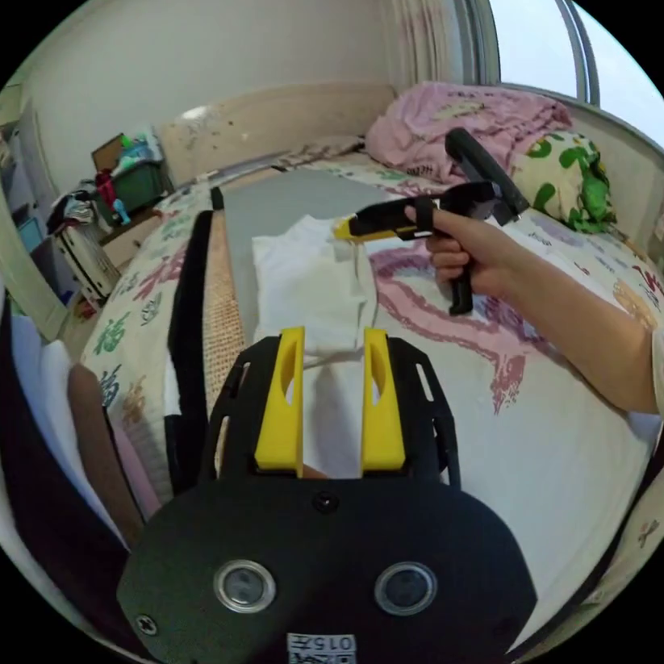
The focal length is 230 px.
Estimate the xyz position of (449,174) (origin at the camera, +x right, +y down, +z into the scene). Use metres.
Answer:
(0.488, -0.646, 0.722)

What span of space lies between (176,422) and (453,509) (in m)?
0.32

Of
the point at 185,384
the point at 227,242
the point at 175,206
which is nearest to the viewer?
the point at 185,384

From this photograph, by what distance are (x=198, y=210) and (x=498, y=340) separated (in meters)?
1.32

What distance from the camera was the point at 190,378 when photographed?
0.944 ft

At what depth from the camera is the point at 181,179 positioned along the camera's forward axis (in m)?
1.55

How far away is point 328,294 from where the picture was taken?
1.066 feet

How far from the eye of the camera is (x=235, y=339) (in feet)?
1.08

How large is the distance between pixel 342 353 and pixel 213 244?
561mm

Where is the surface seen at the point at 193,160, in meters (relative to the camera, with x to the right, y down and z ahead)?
(-1.287, -1.562, 1.481)

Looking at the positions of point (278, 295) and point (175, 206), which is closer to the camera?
point (278, 295)

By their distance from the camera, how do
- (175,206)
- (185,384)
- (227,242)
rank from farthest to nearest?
(175,206)
(227,242)
(185,384)

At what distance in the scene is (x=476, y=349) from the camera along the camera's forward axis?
9.71 inches

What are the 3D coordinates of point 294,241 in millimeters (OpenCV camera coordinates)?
(-79, -188, 444)

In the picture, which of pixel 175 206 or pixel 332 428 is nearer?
pixel 332 428

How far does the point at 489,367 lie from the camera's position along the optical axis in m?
0.23

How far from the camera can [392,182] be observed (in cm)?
77.9

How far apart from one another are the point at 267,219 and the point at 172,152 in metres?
1.95

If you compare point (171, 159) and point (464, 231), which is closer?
point (464, 231)

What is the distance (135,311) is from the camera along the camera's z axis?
1.470ft

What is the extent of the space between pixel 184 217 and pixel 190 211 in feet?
0.28

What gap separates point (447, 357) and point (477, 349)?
0.146ft

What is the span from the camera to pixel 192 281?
1.463ft
